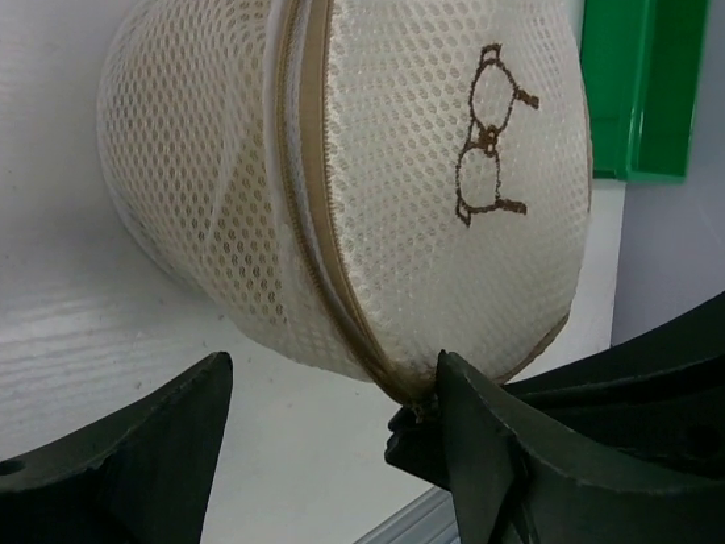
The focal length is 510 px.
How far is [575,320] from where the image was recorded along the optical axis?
614 millimetres

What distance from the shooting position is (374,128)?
0.13 metres

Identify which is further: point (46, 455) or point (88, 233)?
point (88, 233)

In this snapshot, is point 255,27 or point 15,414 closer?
point 255,27

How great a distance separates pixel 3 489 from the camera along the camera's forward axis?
0.06 m

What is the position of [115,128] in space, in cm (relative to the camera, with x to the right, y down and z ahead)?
(-8.8, -5.1, 18.3)

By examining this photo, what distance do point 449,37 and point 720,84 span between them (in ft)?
2.25

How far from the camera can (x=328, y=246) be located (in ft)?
0.40

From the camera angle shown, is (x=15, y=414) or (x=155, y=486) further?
(x=15, y=414)

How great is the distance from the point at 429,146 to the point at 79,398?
17.9 centimetres

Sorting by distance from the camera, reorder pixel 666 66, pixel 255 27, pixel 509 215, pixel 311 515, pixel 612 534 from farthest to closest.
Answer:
pixel 666 66 → pixel 311 515 → pixel 509 215 → pixel 255 27 → pixel 612 534

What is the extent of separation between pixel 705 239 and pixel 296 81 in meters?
0.73

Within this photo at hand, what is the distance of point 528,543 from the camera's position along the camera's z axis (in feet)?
0.24

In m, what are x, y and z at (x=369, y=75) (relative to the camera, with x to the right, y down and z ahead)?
(0.002, -0.047, 0.124)

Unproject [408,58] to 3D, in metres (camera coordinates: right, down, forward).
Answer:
(0.012, -0.055, 0.132)

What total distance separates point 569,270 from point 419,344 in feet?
0.30

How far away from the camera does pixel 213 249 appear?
153mm

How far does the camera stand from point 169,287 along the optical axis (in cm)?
23.7

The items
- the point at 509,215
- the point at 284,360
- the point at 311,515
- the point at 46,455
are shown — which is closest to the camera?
the point at 46,455

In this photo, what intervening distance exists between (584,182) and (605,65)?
0.38 meters

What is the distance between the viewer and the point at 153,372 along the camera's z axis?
0.24 metres

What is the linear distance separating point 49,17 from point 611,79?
1.607 feet

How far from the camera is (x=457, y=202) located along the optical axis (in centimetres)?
15.4
